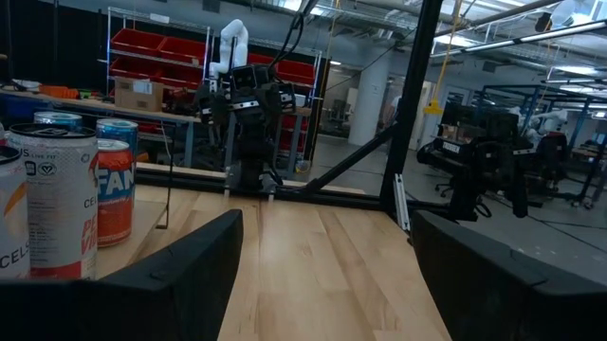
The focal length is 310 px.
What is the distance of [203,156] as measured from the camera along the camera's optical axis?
341.8 centimetres

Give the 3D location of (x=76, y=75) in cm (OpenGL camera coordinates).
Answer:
(-268.8, 115.6, -356.2)

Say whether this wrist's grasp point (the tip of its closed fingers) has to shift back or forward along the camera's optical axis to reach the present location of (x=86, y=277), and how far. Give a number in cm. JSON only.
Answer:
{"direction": "forward", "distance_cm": 16.7}

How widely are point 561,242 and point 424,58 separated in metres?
3.805

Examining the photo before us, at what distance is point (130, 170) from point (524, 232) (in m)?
4.156

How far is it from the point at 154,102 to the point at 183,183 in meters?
2.343

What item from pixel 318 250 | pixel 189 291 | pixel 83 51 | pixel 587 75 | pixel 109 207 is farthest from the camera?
pixel 587 75

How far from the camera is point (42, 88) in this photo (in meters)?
2.695

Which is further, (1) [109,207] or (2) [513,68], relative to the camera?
(2) [513,68]

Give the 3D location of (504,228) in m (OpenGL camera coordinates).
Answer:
(2.255, -0.626, -3.457)

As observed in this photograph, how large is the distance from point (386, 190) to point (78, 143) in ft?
2.306

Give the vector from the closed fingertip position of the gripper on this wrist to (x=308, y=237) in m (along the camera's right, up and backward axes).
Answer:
(-0.004, -0.105, -0.490)

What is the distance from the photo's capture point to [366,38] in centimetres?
505.5

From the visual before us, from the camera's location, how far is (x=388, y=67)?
512.8 cm

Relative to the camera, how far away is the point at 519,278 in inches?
2.46

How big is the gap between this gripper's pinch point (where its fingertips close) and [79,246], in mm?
258

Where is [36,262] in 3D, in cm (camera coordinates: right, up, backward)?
(-21.7, -7.2, -24.6)

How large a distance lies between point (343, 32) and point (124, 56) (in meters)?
3.222

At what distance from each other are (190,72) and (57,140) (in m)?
3.951

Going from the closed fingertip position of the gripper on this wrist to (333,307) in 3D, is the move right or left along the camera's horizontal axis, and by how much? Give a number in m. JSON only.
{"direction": "right", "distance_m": 0.027}

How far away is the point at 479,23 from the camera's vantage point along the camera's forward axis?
4532 mm

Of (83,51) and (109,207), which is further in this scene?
(83,51)

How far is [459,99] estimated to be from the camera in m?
4.928

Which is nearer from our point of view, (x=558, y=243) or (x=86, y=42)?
(x=558, y=243)

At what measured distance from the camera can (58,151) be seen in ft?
0.754

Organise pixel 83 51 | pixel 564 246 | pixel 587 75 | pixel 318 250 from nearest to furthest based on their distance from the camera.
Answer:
pixel 318 250 → pixel 564 246 → pixel 83 51 → pixel 587 75

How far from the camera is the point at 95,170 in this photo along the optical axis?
263 mm
